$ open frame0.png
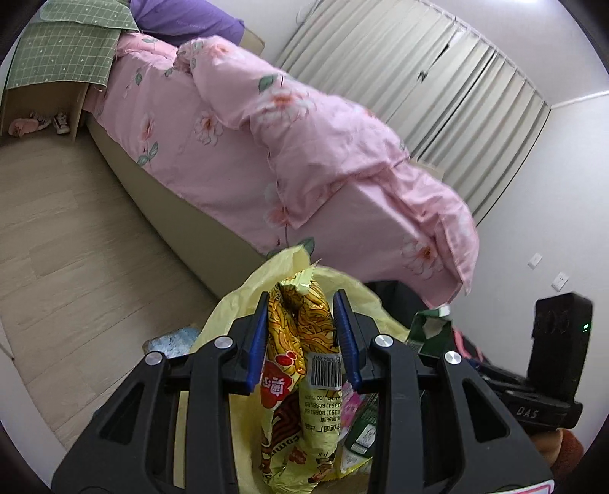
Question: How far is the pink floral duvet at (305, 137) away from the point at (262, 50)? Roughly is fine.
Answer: 2256 millimeters

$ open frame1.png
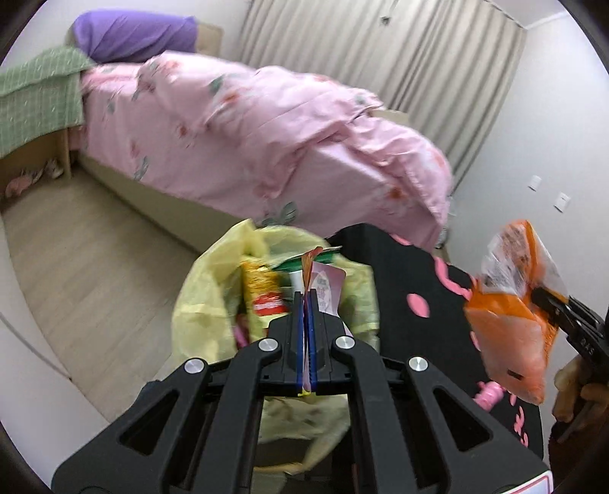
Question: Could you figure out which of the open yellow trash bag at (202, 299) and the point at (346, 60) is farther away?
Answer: the point at (346, 60)

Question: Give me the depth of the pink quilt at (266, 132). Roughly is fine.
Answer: 440 millimeters

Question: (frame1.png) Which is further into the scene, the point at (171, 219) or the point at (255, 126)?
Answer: the point at (171, 219)

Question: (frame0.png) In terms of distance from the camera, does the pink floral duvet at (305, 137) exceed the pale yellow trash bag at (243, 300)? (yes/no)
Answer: yes

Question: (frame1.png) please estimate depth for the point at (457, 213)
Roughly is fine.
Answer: 1730 millimeters

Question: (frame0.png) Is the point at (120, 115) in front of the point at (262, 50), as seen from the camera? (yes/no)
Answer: yes

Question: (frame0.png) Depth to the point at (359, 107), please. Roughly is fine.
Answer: 538 millimeters

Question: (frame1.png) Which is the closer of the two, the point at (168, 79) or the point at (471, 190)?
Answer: the point at (168, 79)

